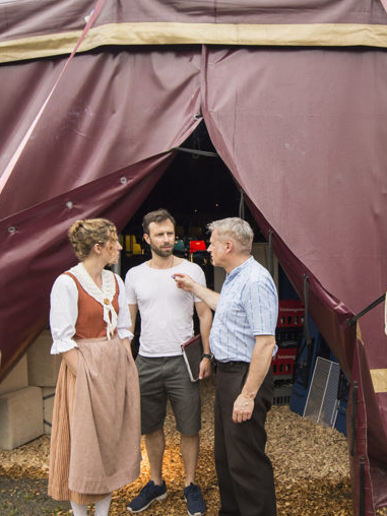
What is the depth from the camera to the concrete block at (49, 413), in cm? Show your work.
Edge pixels: (48, 386), (48, 435)
True span across the view ≈ 36.7 cm
Apparent span = 435 - 386 = 49 px
Focal length ≈ 510 px
Depth = focal length * true span / apparent span = 510 * 36.7 / 49 = 382.0 cm
